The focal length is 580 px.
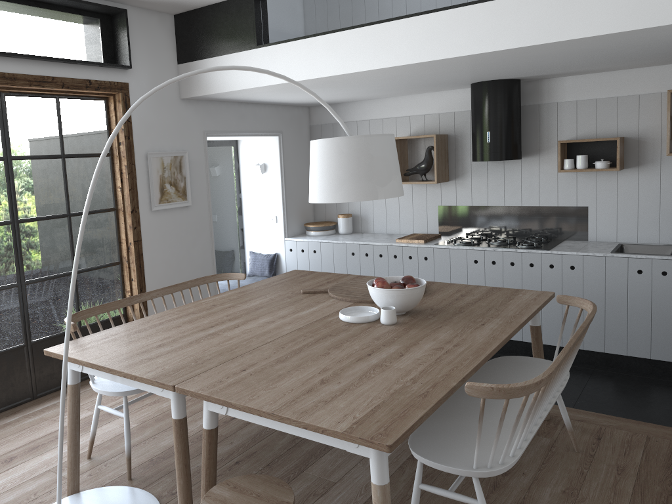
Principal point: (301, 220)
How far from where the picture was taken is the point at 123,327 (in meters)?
3.11

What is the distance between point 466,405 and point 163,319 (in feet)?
5.43

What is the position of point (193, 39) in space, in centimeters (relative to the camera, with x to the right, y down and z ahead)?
(-90, -150, 477)

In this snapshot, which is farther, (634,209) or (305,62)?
(634,209)

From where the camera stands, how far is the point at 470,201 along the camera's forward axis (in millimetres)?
5517

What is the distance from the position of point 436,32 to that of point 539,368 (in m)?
2.04

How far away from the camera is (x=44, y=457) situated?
328cm

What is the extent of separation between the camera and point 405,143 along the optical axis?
5788mm

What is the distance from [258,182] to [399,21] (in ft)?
9.64

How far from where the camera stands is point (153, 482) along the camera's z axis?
2.96 metres

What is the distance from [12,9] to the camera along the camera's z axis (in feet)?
12.8

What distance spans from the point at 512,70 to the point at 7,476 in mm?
4172

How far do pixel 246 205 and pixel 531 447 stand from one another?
407 centimetres

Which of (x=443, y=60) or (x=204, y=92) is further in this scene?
(x=204, y=92)

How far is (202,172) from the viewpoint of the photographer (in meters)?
5.18

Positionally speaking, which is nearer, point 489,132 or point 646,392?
point 646,392

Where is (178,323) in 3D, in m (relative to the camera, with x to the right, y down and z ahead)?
(-0.66, 0.55, 3.12)

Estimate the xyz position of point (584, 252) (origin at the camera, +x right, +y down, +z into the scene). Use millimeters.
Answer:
(2165, 246, 4452)

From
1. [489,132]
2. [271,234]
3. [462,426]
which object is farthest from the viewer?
[271,234]

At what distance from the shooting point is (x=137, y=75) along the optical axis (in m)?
4.59

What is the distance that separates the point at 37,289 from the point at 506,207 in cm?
399

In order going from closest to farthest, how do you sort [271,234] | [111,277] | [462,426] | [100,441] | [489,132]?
1. [462,426]
2. [100,441]
3. [111,277]
4. [489,132]
5. [271,234]

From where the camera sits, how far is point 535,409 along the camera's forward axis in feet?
6.98
